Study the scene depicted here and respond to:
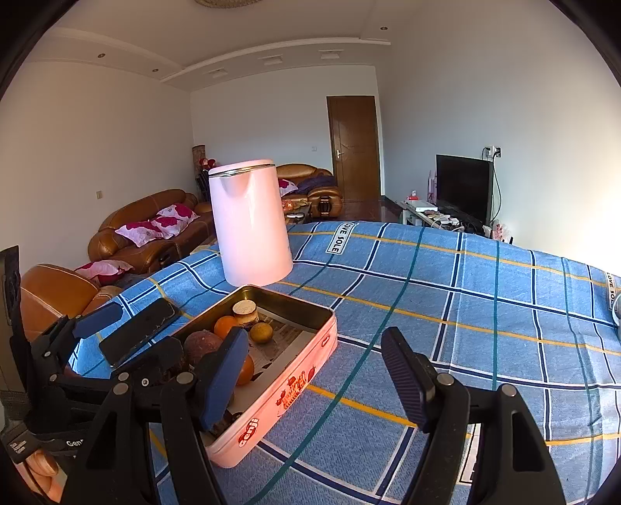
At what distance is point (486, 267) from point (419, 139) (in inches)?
109.47

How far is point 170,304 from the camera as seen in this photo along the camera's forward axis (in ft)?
1.169

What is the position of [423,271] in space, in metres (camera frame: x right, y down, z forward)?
(0.186, 0.007, 0.372)

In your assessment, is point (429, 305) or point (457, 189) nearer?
point (429, 305)

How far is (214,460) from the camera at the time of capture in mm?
121

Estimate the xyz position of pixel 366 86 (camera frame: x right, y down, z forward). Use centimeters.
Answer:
(98.4, -330.9, 336.0)

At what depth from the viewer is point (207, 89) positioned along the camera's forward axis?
3240 millimetres

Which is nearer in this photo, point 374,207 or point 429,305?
point 429,305

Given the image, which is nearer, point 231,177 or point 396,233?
point 231,177

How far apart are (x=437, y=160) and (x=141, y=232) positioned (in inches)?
110.76

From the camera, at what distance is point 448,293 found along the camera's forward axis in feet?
1.075

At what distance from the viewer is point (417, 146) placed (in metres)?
2.492

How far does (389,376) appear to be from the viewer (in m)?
0.220

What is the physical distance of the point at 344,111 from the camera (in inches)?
141.84

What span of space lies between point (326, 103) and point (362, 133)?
85.6 centimetres

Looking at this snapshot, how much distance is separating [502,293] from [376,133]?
4373 millimetres

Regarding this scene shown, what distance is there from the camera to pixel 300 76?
3.267 m
